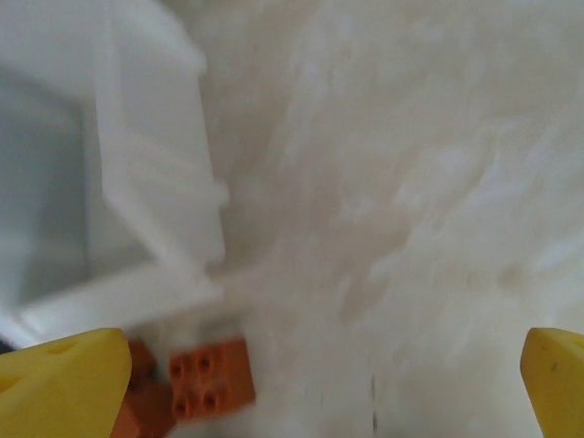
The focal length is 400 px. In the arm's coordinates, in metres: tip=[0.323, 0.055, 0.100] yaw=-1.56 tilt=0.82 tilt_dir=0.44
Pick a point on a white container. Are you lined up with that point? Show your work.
White container: at (82, 30)
Spot straight below the gripper: (408, 331)
Gap right in the image ≈ -0.166 m
Gap up in the image ≈ 0.164 m
Image right, in the arm's axes = (cos(yaw), sin(yaw)) = (cos(-1.56), sin(-1.56)) = (0.011, -1.000)
Image up, in the arm's axes = (-sin(yaw), cos(yaw)) = (1.000, 0.011)
Move = gap right · image right + gap up · image up = -0.166 · (0.011, -1.000) + 0.164 · (1.000, 0.011) = (0.162, 0.168) m
Target = tip + move = (0.323, 0.055) + (0.162, 0.168) = (0.485, 0.223) m
Distance to move = √(0.162² + 0.168²) = 0.233 m
Lined up (within 0.02 m)? 0.233 ≥ 0.02, so no
